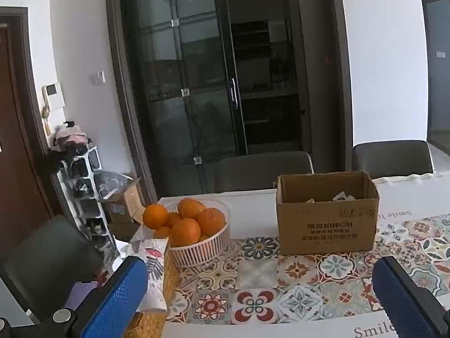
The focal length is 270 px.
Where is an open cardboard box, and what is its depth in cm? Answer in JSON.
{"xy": [327, 216], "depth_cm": 59.0}
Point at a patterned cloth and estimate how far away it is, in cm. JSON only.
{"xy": [256, 276], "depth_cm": 60.1}
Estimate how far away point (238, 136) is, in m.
1.880
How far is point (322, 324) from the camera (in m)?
0.453
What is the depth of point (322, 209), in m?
0.583
